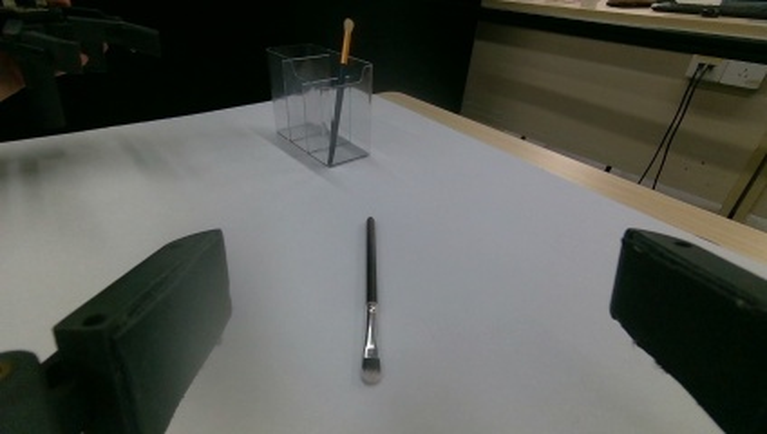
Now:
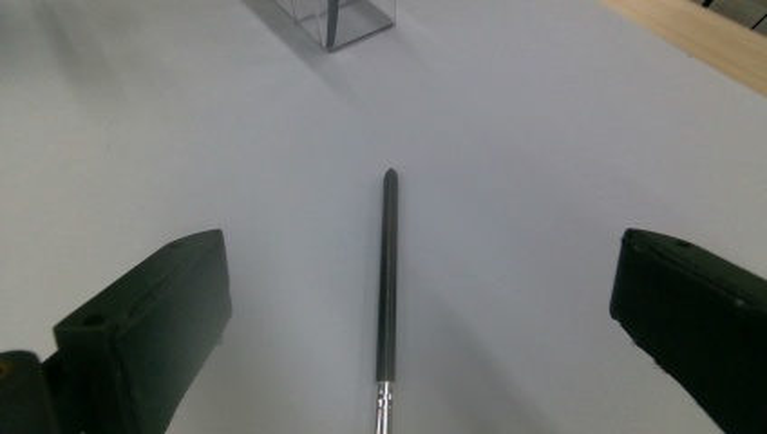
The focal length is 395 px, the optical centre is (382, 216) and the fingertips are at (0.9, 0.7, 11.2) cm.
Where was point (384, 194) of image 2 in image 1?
[367, 228]
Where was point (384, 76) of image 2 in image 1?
[364, 179]
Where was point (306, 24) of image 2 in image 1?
[315, 154]
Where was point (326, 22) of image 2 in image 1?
[328, 152]
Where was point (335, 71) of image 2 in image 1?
[333, 176]
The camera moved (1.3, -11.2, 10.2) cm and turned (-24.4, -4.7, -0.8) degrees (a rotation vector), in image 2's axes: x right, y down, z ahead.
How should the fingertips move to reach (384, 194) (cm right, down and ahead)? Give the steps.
In image 1: (367, 228)
Lens distortion: small
Without the rotation = (367, 228) rotated by (24.4, 4.7, 0.8) degrees = (401, 51)
Shift in y = 51 − 194 = -143 px
Pixels from centre = 51 − 216 = -165 px
Depth = (focal length × move down − pixels from centre × move ahead) / shift = (395 × (-11.2) − (-165) × 10.2) / (-143) = (-4424 − (-1683)) / (-143) = -2741 / (-143) = 19.2 cm
Right of the camera = (x − centre x) × depth / focal length = (384 − 382) × 19.2 / 395 = 0.1 cm
Down from the camera = (y − centre y) × depth / focal length = (194 − 216) × 19.2 / 395 = -1.1 cm
From the fingertips = (right, down, depth) − fingertips = (0.1, -1.1, 19.2) − (0.9, 0.7, 11.2) = (-0.8, -1.8, 8.0) cm
Would closing now pinch that exact spot? no
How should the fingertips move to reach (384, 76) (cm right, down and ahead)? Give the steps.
In image 1: (364, 179)
Lens distortion: small
Without the rotation = (364, 179) rotated by (24.4, 4.7, 0.8) degrees = (399, -10)
Shift in y = -10 − 76 = -86 px
Pixels from centre = -10 − 216 = -226 px
Depth = (focal length × move down − pixels from centre × move ahead) / shift = (395 × (-11.2) − (-226) × 10.2) / (-86) = (-4424 − (-2305.2)) / (-86) = -2118.8 / (-86) = 24.6 cm
Right of the camera = (x − centre x) × depth / focal length = (384 − 382) × 24.6 / 395 = 0.1 cm
Down from the camera = (y − centre y) × depth / focal length = (76 − 216) × 24.6 / 395 = -8.7 cm
From the fingertips = (right, down, depth) − fingertips = (0.1, -8.7, 24.6) − (0.9, 0.7, 11.2) = (-0.8, -9.4, 13.4) cm
Would closing now pinch that exact spot? no
